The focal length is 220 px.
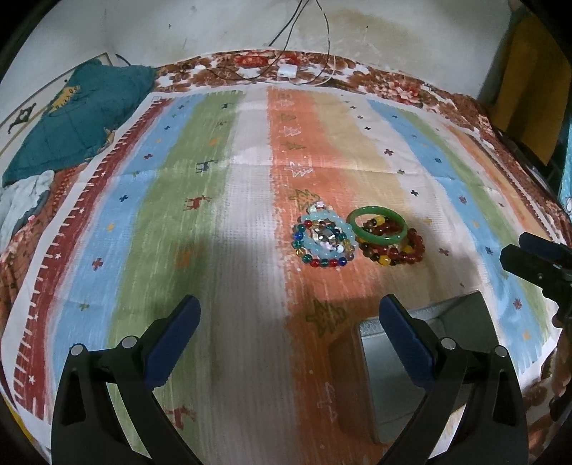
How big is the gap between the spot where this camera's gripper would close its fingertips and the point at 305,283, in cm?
8.5

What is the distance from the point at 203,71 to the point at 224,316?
0.869m

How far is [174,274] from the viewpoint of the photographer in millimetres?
202

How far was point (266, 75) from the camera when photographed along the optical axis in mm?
628

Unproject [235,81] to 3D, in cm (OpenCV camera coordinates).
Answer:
(-18.3, -51.9, 58.7)

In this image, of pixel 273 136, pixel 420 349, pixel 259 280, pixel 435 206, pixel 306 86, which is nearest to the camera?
pixel 420 349

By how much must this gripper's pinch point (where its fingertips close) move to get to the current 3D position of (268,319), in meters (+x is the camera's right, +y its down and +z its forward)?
(-0.019, 0.039, 0.056)

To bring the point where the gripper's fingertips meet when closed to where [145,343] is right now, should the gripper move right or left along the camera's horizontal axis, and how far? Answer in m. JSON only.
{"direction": "left", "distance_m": 0.053}

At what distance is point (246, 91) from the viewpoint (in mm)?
525

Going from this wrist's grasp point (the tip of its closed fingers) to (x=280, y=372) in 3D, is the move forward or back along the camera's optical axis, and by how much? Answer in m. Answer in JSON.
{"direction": "forward", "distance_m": 0.029}

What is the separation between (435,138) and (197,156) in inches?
24.58

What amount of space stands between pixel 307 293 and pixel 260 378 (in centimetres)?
9.2

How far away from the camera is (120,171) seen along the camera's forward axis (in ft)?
0.969

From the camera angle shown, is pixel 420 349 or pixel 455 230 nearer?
pixel 420 349

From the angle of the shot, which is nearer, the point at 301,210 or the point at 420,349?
the point at 420,349

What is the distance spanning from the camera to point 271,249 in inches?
9.18

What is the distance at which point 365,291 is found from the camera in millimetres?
215

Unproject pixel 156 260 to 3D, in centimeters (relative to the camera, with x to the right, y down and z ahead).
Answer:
(-14.7, 2.6, 20.8)

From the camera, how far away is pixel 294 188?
296 millimetres

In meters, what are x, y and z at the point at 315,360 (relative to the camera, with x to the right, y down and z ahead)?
(0.022, 0.108, 0.169)

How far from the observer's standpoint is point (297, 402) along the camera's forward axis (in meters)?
0.143

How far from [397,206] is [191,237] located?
284 millimetres

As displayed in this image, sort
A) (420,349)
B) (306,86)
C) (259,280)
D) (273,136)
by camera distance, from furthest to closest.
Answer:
1. (306,86)
2. (273,136)
3. (259,280)
4. (420,349)

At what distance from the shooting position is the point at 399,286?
0.726ft

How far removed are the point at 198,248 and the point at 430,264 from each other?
281mm

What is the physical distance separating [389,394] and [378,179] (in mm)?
303

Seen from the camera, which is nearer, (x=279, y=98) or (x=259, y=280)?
(x=259, y=280)
